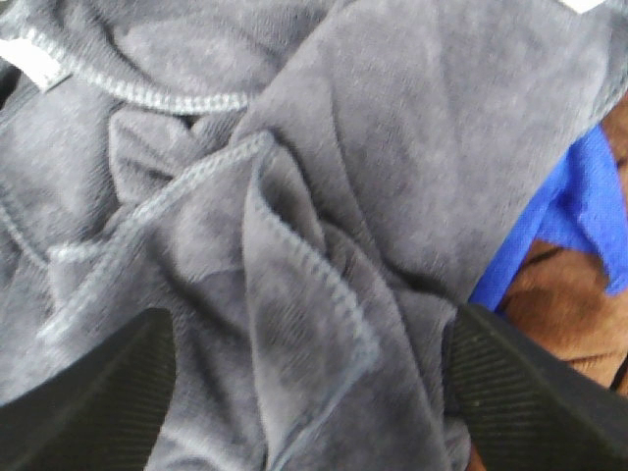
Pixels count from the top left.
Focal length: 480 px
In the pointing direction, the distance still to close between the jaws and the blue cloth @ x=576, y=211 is 6.0 centimetres.
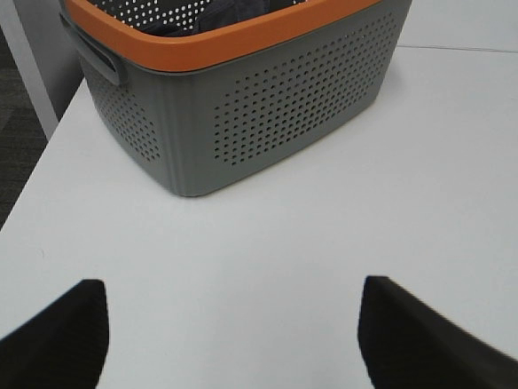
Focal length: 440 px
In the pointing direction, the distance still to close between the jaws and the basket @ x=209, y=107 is 28.1 centimetres.
